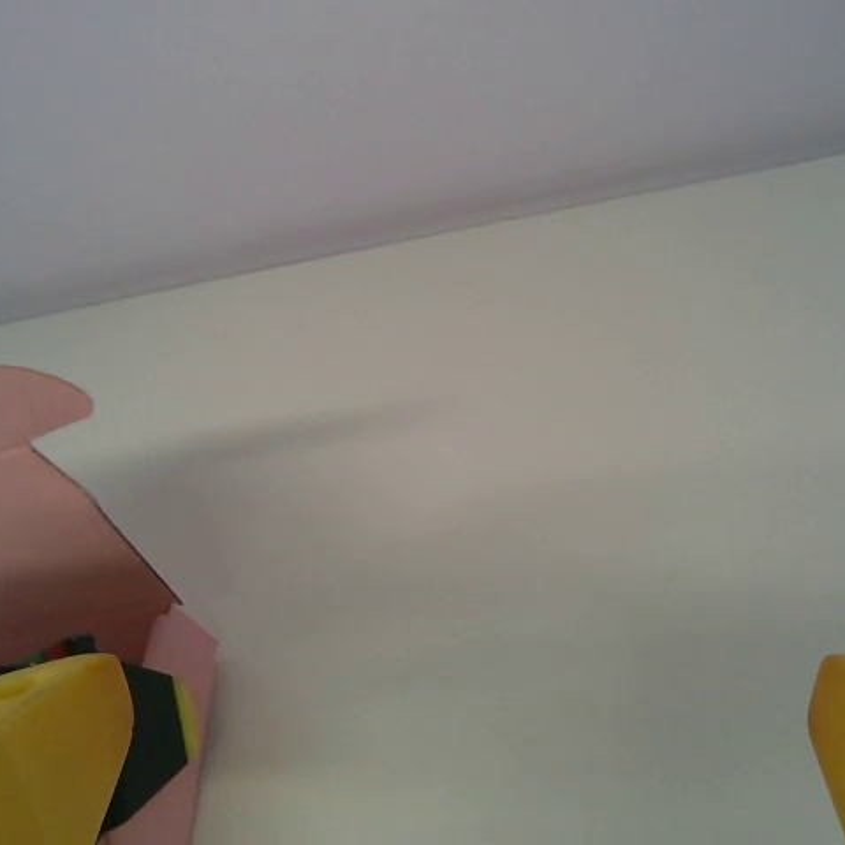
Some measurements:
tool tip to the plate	Can't see any plate
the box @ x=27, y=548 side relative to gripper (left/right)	Left
